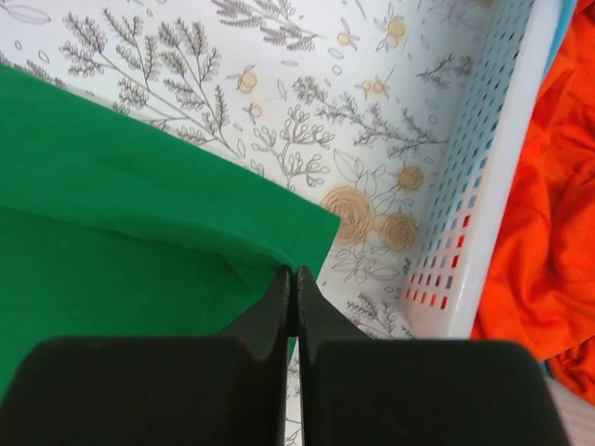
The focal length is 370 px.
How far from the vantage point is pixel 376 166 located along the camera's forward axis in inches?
9.91

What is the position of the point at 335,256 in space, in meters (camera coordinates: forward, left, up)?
(0.243, -0.025, -0.020)

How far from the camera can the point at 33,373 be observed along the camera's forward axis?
0.105 feet

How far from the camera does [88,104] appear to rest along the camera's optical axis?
0.204 metres

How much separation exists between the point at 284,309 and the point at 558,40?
0.567 feet

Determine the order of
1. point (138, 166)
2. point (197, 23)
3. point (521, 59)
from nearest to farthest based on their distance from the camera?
point (521, 59) < point (138, 166) < point (197, 23)

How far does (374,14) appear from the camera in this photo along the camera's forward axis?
0.831 feet

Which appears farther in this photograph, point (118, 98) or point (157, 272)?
point (118, 98)

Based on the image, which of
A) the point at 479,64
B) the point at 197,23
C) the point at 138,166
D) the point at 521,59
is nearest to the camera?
the point at 521,59

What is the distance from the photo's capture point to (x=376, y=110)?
0.253 metres

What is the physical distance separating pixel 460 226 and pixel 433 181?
0.087m

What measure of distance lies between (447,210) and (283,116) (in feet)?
0.384

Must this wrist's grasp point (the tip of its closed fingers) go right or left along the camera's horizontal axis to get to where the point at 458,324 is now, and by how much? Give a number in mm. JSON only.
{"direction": "right", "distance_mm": 66}

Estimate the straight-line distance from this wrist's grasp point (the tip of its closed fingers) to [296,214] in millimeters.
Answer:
86

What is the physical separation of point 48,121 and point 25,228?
0.193 ft

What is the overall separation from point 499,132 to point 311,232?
0.389 ft

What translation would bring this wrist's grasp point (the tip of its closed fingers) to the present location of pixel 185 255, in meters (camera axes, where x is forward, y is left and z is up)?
(0.031, 0.054, 0.005)

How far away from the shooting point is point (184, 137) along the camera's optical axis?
21.9cm

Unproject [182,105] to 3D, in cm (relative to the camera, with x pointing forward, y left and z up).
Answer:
(21.9, 6.9, 7.3)

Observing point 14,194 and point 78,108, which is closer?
point 14,194

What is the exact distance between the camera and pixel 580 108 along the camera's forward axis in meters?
0.272

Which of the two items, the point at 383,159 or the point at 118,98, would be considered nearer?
the point at 118,98

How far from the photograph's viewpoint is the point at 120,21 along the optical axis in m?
0.211

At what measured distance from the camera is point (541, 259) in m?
0.213

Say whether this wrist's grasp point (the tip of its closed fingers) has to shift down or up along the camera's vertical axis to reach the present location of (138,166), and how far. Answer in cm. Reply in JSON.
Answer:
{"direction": "up", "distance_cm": 5.2}

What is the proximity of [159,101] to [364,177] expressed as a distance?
5.46 inches

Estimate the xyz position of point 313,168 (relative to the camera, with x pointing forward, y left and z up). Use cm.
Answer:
(24.0, -1.0, 3.8)
